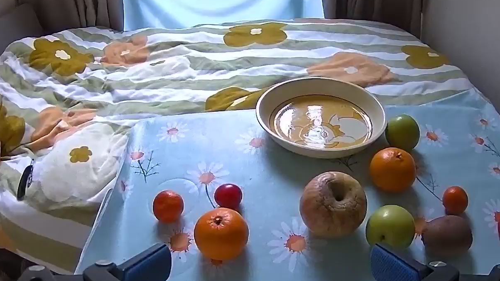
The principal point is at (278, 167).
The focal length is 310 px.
How is the apple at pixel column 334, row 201 positioned relative to the camera? Give its x, y, z in cm, where the axes are x right, y down, z forward.
Answer: (6.4, 2.6, 30.7)
